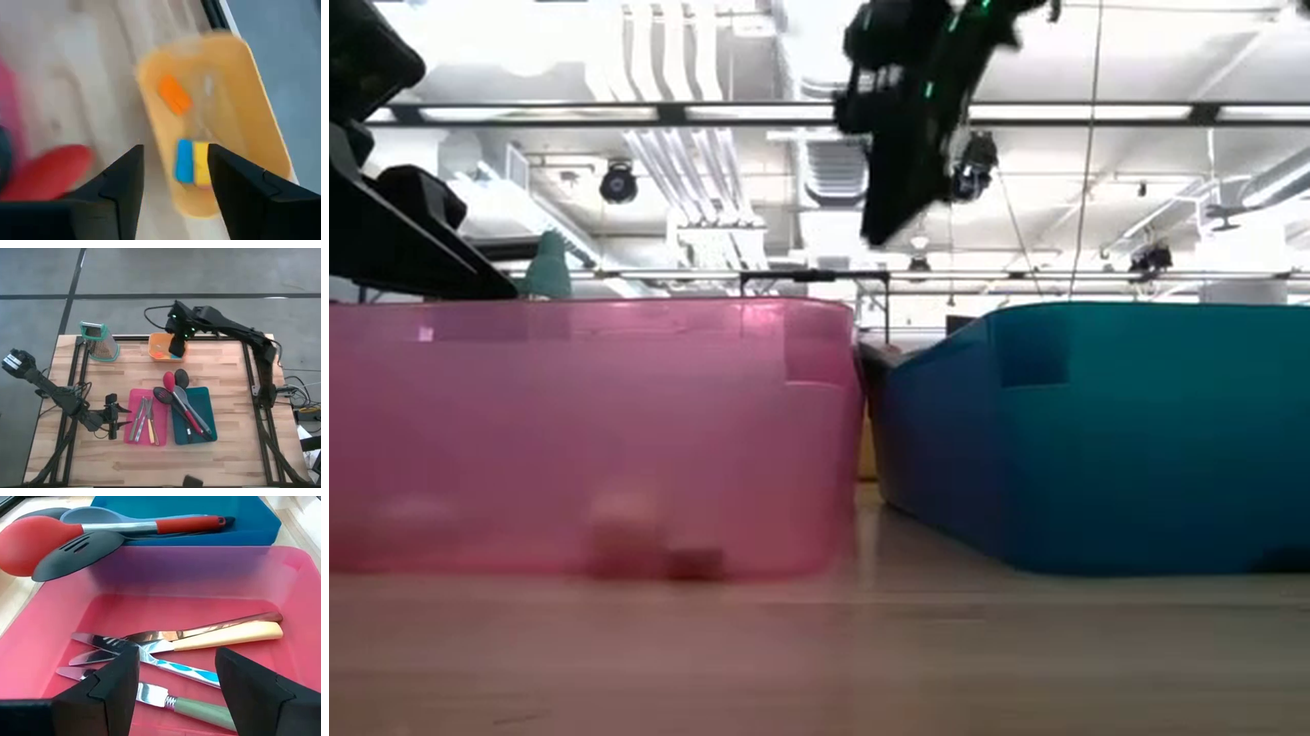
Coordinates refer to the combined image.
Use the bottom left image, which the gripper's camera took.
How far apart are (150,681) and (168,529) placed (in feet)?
0.647

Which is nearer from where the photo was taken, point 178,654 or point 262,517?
point 178,654

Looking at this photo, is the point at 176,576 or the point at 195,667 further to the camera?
the point at 176,576

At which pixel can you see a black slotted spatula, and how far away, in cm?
(79, 552), 21.1 cm

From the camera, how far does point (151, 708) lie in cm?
18.9

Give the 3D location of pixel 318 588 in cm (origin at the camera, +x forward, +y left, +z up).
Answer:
(18.7, -13.7, 2.4)

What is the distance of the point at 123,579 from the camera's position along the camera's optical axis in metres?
0.280

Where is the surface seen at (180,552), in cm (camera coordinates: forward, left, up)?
(24.7, -2.2, 7.2)

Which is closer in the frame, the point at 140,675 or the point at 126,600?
the point at 140,675

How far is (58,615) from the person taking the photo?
232 mm

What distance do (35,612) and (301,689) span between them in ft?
0.699

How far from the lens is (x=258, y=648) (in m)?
0.220

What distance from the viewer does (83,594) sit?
10.85 inches

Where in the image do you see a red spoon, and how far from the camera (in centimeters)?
[29, 539], 24.2 centimeters

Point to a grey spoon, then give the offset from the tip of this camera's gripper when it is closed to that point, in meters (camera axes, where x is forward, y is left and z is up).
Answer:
[93,515], offset (0.162, 0.094, 0.148)

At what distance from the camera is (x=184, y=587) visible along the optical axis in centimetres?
27.6

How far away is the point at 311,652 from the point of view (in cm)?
18.7

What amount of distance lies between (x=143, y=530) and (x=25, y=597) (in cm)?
19.5

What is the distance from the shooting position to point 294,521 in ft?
1.279

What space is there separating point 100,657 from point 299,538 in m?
0.355
